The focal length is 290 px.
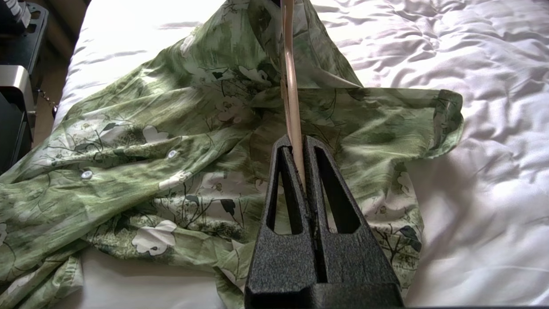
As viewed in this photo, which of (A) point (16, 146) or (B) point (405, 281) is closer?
(B) point (405, 281)

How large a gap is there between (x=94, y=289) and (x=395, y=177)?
34.6 centimetres

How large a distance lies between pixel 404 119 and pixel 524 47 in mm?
345

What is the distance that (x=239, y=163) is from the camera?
368 mm

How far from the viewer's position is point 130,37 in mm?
556

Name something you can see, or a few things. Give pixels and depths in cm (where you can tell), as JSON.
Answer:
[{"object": "hanger", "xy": [290, 84]}, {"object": "shirt", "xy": [179, 142], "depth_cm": 39.7}]

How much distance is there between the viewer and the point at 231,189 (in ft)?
1.18

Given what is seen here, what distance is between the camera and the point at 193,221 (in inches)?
13.10

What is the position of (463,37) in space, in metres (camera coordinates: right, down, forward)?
(0.345, -0.214, 0.514)

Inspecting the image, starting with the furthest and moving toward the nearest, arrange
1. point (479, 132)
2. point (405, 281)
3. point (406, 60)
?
1. point (406, 60)
2. point (479, 132)
3. point (405, 281)

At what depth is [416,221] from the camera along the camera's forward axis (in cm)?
29.8

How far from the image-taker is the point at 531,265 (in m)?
0.30

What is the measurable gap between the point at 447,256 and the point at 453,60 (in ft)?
1.12

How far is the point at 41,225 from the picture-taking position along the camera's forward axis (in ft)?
1.05

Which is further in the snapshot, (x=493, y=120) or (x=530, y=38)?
(x=530, y=38)

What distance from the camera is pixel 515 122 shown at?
1.324 ft

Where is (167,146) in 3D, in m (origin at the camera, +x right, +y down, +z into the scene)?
(-0.147, -0.010, 0.394)

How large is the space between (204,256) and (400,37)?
0.49 m
